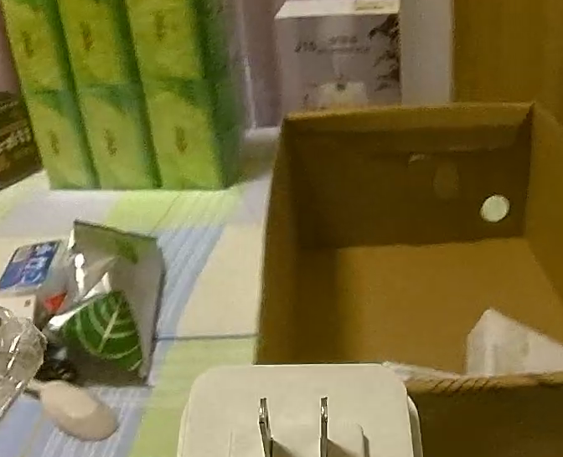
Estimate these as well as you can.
How far away from the viewer does the surface at <91, 454> sit?
A. 22 centimeters B. 36 centimeters
B.
Which one is more in the foreground, the surface at <20, 257> or the surface at <536, 362>?
A. the surface at <20, 257> B. the surface at <536, 362>
B.
Camera distance of the surface at <441, 440>?
A. 22 centimeters B. 37 centimeters
A.
the depth at the surface at <355, 101>?
A. 36 centimeters B. 67 centimeters
B.
What's the camera's distance to the surface at <264, 12>?
A. 436 centimeters B. 155 centimeters C. 260 centimeters D. 92 centimeters
B.
